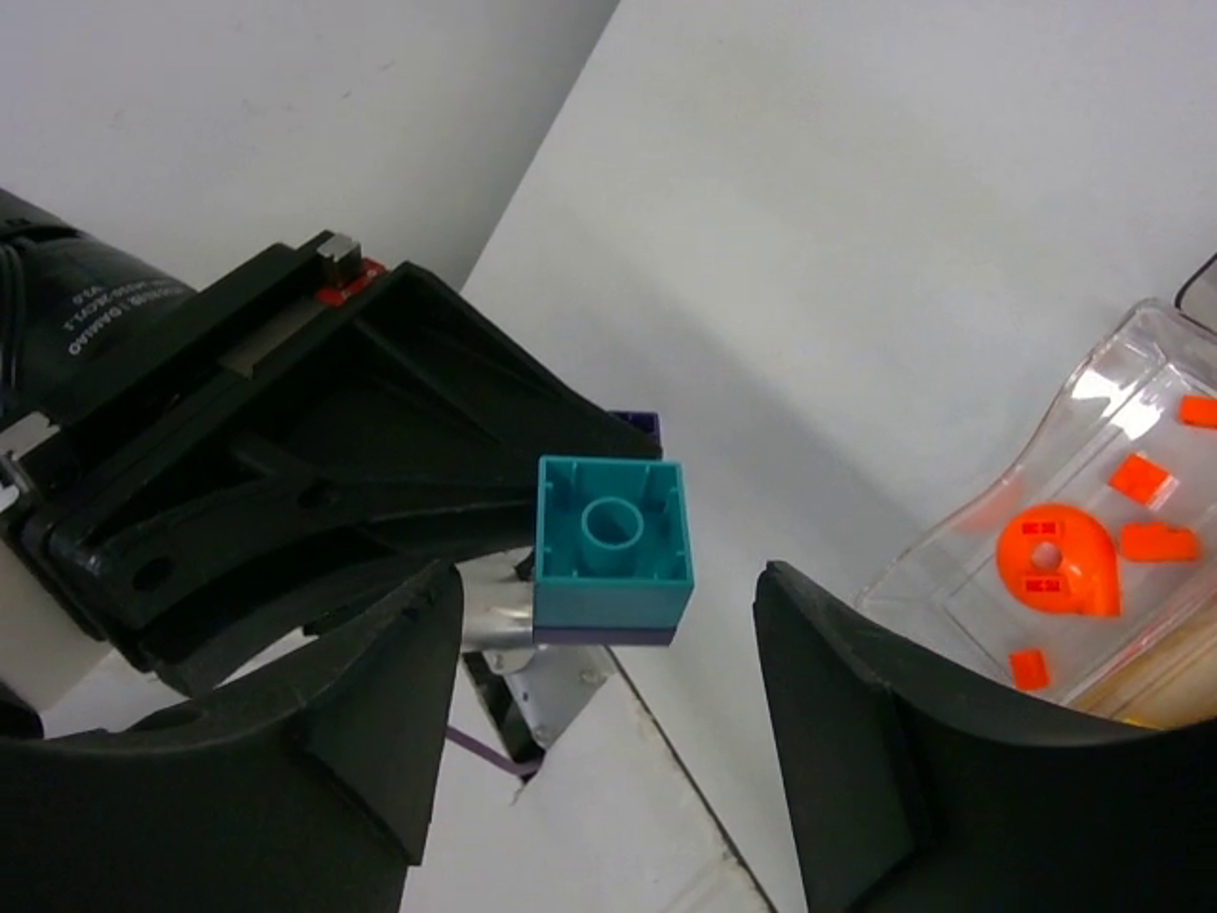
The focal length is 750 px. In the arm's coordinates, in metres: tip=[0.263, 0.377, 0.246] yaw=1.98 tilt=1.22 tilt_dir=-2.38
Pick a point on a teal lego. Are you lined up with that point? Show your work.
Teal lego: pixel (613, 543)
Spot straight below the gripper: (621, 580)
Error right in the image ≈ -0.005 m
Error up in the image ≈ 0.009 m
Image right, in the arm's axes = (cos(yaw), sin(yaw)) = (cos(1.98), sin(1.98)) = (-0.398, 0.917)
Image up, in the arm's axes = (-sin(yaw), cos(yaw)) = (-0.917, -0.398)
Move = error right · image right + error up · image up = -0.005 · (-0.398, 0.917) + 0.009 · (-0.917, -0.398) = (-0.006, -0.008) m
Target = tip + move = (0.263, 0.377) + (-0.006, -0.008) = (0.257, 0.369) m
Length of the move = √((-0.006)² + (-0.008)²) = 0.010 m
Lined up (within 0.02 m)? 0.010 < 0.02, so yes
